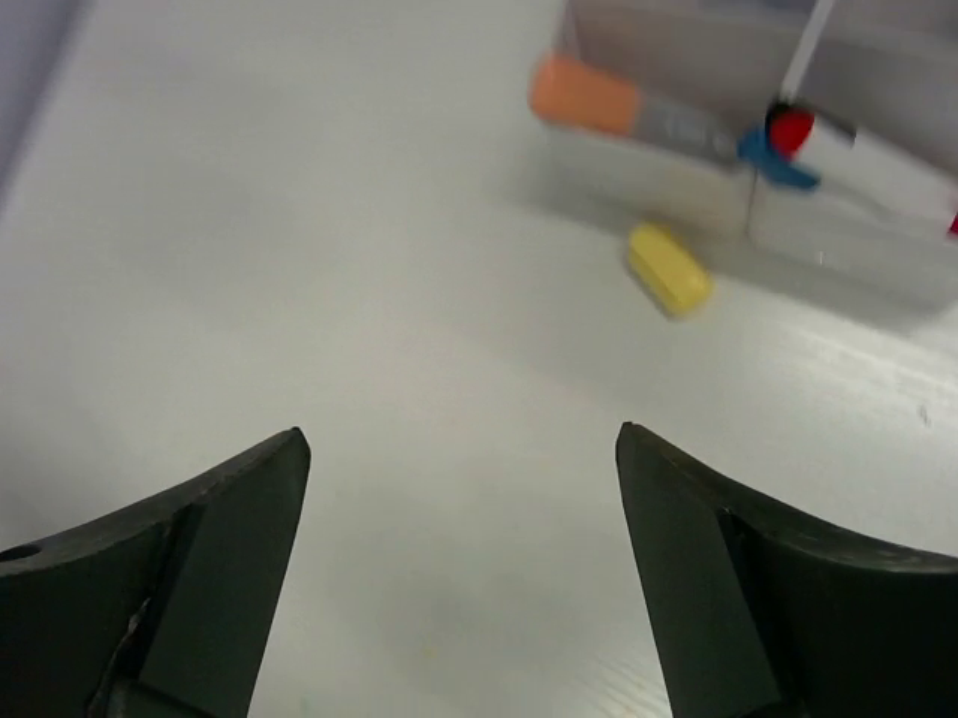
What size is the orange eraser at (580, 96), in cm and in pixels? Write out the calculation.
Actual span ≈ 4.5 cm
Edge pixels: (532, 80), (637, 115)
Span in the image = √((637 - 532)² + (115 - 80)²) = 111 px
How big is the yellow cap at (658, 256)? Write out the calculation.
Actual span ≈ 4.7 cm
Edge pixels: (636, 227), (697, 305)
Span in the image = √((697 - 636)² + (305 - 227)²) = 99 px
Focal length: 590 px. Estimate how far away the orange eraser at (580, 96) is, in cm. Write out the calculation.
Depth = focal length × actual span / span in the image = 590 × 4.5 / 111 = 23.9 cm
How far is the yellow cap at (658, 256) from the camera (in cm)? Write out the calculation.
Depth = focal length × actual span / span in the image = 590 × 4.7 / 99 = 28.0 cm
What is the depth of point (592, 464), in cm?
28.9
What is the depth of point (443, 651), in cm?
30.1
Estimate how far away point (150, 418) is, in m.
0.401
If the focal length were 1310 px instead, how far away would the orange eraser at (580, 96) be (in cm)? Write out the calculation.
Depth = focal length × actual span / span in the image = 1310 × 4.5 / 111 = 53.1 cm
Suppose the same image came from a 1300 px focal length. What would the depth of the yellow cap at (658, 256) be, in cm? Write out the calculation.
Depth = focal length × actual span / span in the image = 1300 × 4.7 / 99 = 61.7 cm
